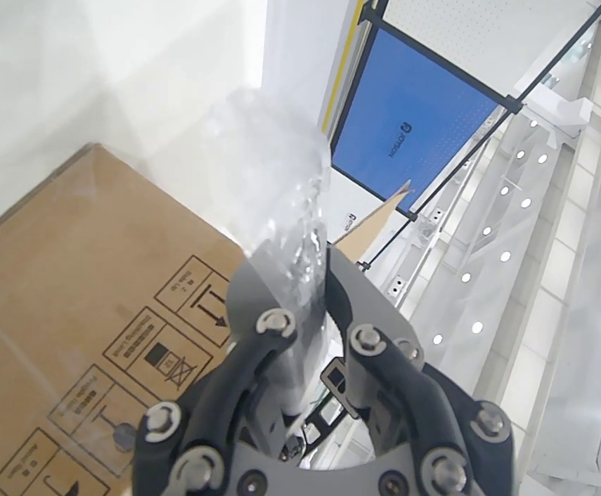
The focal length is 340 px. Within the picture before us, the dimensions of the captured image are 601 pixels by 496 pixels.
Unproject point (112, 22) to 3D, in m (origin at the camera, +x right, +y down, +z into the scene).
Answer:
(-0.106, -0.127, 0.190)

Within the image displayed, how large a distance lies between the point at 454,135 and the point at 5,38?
8.927ft

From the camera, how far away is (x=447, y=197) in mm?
6521

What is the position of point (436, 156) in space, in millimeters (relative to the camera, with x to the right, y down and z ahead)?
(1104, -749, 2663)

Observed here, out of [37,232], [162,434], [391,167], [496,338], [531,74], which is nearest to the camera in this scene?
[162,434]

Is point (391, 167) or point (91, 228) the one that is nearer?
point (91, 228)

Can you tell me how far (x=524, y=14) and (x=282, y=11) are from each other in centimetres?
131.8

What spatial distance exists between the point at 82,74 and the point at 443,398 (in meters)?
0.240

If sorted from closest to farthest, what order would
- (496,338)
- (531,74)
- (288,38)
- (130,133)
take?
(130,133) < (288,38) < (531,74) < (496,338)

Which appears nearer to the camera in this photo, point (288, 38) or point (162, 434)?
point (162, 434)

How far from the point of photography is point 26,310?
0.611 feet

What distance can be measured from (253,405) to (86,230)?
0.181m

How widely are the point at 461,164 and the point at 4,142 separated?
2892 millimetres

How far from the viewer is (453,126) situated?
2389 mm

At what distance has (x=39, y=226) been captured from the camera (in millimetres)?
206

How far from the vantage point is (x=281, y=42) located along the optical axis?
1.548 meters

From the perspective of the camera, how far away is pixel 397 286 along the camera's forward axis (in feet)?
21.263

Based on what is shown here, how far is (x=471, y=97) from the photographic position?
214.8 cm

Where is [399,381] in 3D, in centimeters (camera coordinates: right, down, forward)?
(2.3, 3.1, 7.7)

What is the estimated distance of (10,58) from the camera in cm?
15.9

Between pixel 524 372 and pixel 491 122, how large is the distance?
4124mm

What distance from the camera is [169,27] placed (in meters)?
0.224

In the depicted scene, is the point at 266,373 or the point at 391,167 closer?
the point at 266,373
